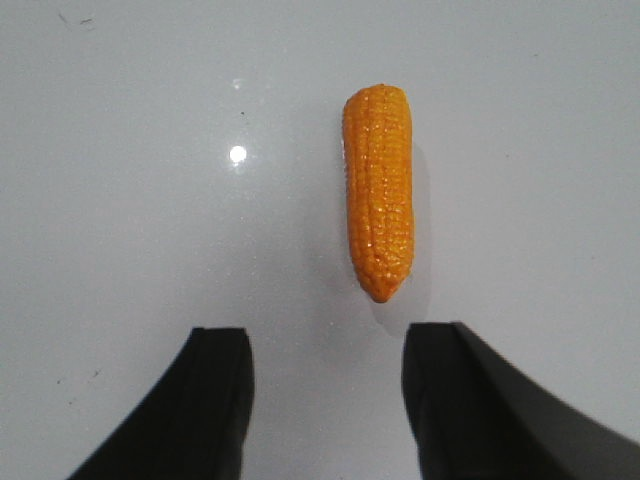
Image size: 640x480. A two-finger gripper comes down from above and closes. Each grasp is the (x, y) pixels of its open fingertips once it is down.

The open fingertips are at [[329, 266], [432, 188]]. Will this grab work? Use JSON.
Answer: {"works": true}

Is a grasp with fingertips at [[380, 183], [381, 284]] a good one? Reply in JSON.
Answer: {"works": false, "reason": "too_narrow"}

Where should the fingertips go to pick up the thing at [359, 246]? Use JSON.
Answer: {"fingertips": [[329, 201], [428, 197]]}

